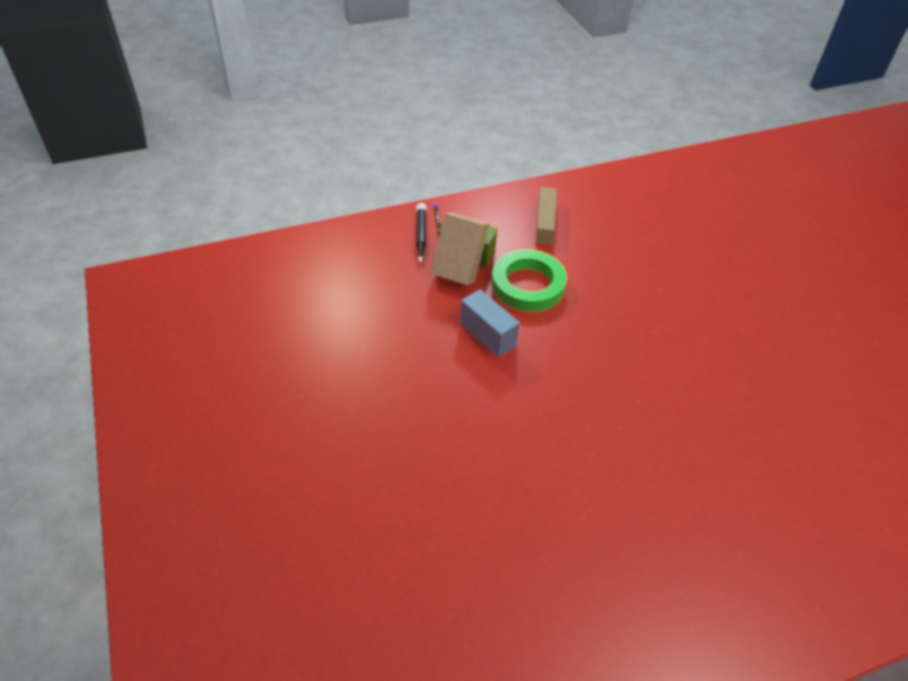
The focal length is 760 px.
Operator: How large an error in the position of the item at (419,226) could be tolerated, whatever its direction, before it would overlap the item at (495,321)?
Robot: 13.5cm
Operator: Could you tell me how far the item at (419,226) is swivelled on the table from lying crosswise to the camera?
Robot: 89°
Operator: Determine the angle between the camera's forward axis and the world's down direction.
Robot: 41°
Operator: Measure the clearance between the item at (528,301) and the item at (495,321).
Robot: 4.4cm
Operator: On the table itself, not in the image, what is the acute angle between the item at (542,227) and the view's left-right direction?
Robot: 83°
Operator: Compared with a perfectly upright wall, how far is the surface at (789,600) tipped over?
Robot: 90°
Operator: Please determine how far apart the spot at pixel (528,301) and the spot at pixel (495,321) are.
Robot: 9.2cm
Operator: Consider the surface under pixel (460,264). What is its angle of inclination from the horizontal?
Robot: 55°
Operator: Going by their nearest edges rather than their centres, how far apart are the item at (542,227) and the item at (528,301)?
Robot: 4.6cm
